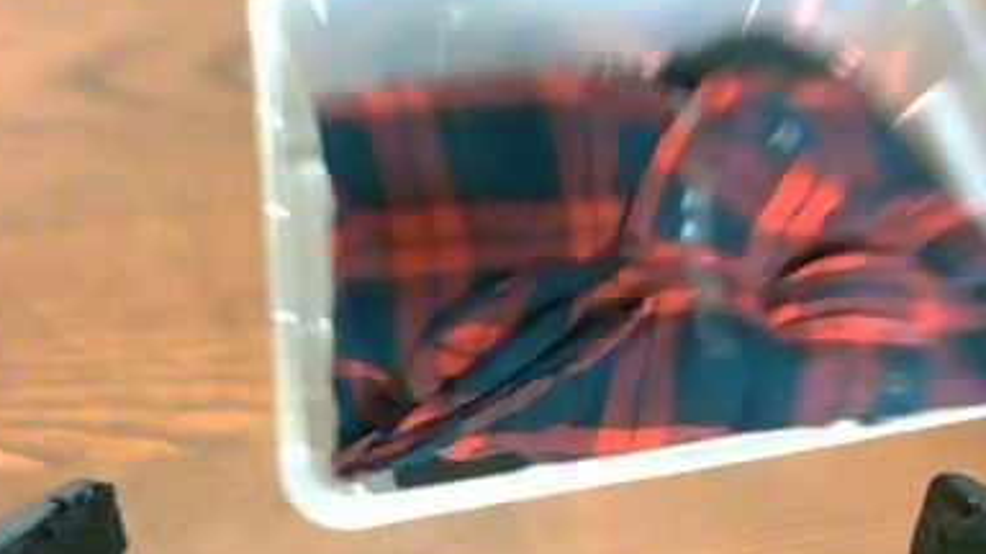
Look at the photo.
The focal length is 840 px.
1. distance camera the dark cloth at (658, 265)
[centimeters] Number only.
35.9
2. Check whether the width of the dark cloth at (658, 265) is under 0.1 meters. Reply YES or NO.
NO
